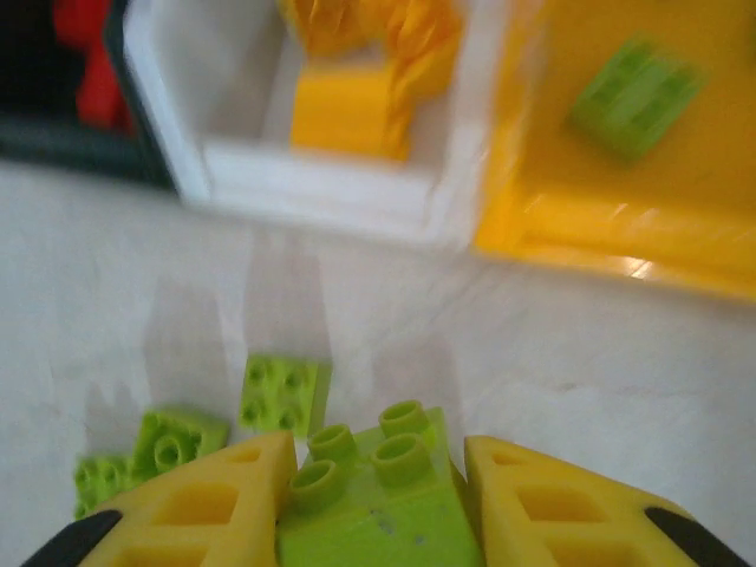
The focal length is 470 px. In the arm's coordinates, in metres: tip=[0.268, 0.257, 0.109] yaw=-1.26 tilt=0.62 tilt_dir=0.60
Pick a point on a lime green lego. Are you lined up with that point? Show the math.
Lime green lego: pixel (380, 519)
Where the gripper would land, going straight down: (379, 460)
Error right in the picture ~ 0.005 m
Error up in the picture ~ -0.002 m
Picture right, in the arm's axes = (cos(yaw), sin(yaw)) = (cos(-1.26), sin(-1.26)) = (0.306, -0.952)
Picture up, in the arm's axes = (-sin(yaw), cos(yaw)) = (0.952, 0.306)
Move = error right * picture right + error up * picture up = 0.005 * (0.306, -0.952) + (-0.002) * (0.952, 0.306) = (0.000, -0.005) m
New position = tip + move = (0.268, 0.257) + (0.000, -0.005) = (0.268, 0.252) m
Length of the move = sqrt(0.000**2 + (-0.005)**2) = 0.005 m
Lined up (within 0.02 m)? 0.005 < 0.02, so yes
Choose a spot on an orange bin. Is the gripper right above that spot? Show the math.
Orange bin: pixel (616, 249)
Where the gripper would land, going straight down: (379, 460)
Error right in the picture ~ 0.063 m
Error up in the picture ~ 0.052 m
Picture right, in the arm's axes = (cos(yaw), sin(yaw)) = (cos(-1.26), sin(-1.26)) = (0.306, -0.952)
Picture up, in the arm's axes = (-sin(yaw), cos(yaw)) = (0.952, 0.306)
Move = error right * picture right + error up * picture up = 0.063 * (0.306, -0.952) + 0.052 * (0.952, 0.306) = (0.069, -0.044) m
New position = tip + move = (0.268, 0.257) + (0.069, -0.044) = (0.337, 0.213) m
Length of the move = sqrt(0.069**2 + (-0.044)**2) = 0.082 m
Lined up (within 0.02 m)? 0.082 >= 0.02, so no
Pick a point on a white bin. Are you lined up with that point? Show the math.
White bin: pixel (319, 190)
Where the gripper would land, going straight down: (379, 460)
Error right in the picture ~ -0.035 m
Error up in the picture ~ 0.080 m
Picture right, in the arm's axes = (cos(yaw), sin(yaw)) = (cos(-1.26), sin(-1.26)) = (0.306, -0.952)
Picture up, in the arm's axes = (-sin(yaw), cos(yaw)) = (0.952, 0.306)
Move = error right * picture right + error up * picture up = -0.035 * (0.306, -0.952) + 0.080 * (0.952, 0.306) = (0.065, 0.058) m
New position = tip + move = (0.268, 0.257) + (0.065, 0.058) = (0.333, 0.315) m
Length of the move = sqrt(0.065**2 + 0.058**2) = 0.087 m
Lined up (within 0.02 m)? 0.087 >= 0.02, so no
